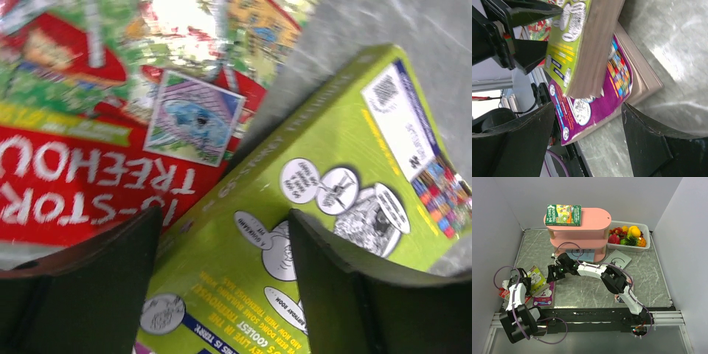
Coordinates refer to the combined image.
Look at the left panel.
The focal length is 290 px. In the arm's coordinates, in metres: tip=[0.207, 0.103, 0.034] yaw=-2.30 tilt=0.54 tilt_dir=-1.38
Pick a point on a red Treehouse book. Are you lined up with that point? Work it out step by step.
Red Treehouse book: pixel (67, 162)
Spot straight below the gripper: (223, 213)
Gap right in the picture: about -0.067 m
Gap up in the picture: about 0.034 m
Picture right, in the arm's axes = (cos(yaw), sin(yaw)) = (cos(-2.30), sin(-2.30)) = (-0.666, -0.746)
Picture up, in the arm's axes = (-sin(yaw), cos(yaw)) = (0.746, -0.666)
Move = gap right * picture right + gap up * picture up = -0.067 * (-0.666, -0.746) + 0.034 * (0.746, -0.666) = (0.070, 0.027) m
Target = tip + move = (0.207, 0.103) + (0.070, 0.027) = (0.277, 0.130) m
Length of the move = sqrt(0.070^2 + 0.027^2) = 0.075 m
Lined up (within 0.02 m)? 0.075 >= 0.02, so no
